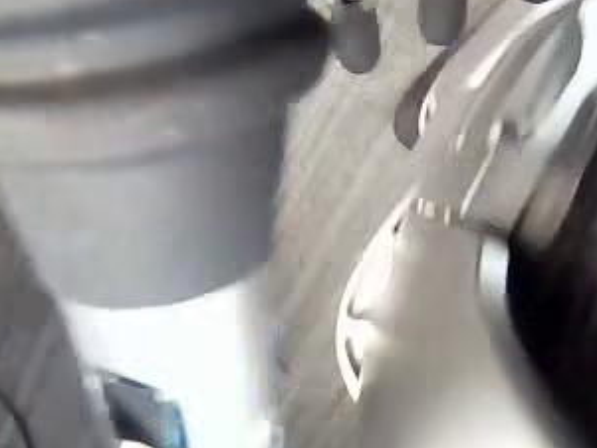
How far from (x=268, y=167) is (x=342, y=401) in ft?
2.000

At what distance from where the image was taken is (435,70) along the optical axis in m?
0.545

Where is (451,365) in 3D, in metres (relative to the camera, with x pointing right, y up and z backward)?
(0.022, -0.021, -0.089)

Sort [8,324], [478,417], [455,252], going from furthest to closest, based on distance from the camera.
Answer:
[8,324], [455,252], [478,417]

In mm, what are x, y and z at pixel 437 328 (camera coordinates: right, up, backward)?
(22, -17, -97)

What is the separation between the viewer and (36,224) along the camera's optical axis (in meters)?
0.057

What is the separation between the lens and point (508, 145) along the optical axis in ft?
0.574

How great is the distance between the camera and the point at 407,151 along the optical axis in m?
0.564

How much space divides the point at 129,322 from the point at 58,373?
2.521ft

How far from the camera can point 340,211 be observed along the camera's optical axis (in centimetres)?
58.9

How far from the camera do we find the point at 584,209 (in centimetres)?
13.6

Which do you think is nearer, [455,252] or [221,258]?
[221,258]

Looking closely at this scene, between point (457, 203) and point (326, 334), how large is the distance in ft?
1.532

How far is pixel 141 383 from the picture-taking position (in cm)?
6.6

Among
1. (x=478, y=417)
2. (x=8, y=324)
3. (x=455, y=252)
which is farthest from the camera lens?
(x=8, y=324)

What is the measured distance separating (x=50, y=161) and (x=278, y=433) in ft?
0.165

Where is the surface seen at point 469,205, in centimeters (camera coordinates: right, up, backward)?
(4.6, 0.5, -16.3)

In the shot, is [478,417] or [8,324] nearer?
[478,417]

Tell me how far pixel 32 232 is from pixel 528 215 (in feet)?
0.388

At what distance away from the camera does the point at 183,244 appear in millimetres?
57

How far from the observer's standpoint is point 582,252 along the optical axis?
0.433ft
